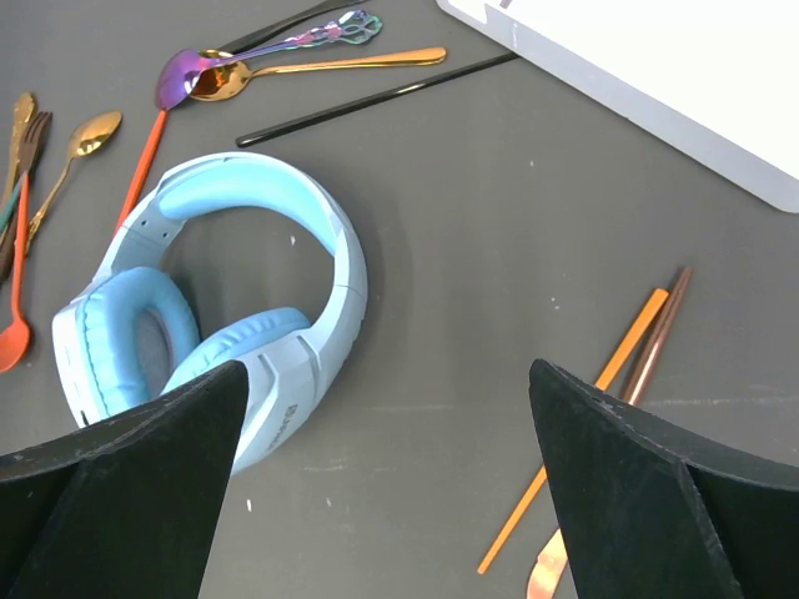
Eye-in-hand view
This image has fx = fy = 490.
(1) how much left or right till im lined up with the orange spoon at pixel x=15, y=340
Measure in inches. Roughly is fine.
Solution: 13 in left
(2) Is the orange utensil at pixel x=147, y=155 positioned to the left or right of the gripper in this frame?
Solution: left
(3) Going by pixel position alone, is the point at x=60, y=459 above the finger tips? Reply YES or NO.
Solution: NO
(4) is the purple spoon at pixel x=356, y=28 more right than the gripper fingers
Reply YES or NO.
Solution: NO
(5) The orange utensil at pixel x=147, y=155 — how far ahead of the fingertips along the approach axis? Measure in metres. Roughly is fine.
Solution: 0.27 m
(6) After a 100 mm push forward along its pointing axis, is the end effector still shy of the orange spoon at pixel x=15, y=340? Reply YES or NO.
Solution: YES
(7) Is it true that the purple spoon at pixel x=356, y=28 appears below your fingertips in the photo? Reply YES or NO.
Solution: NO
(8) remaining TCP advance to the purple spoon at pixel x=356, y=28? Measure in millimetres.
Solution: 291 mm
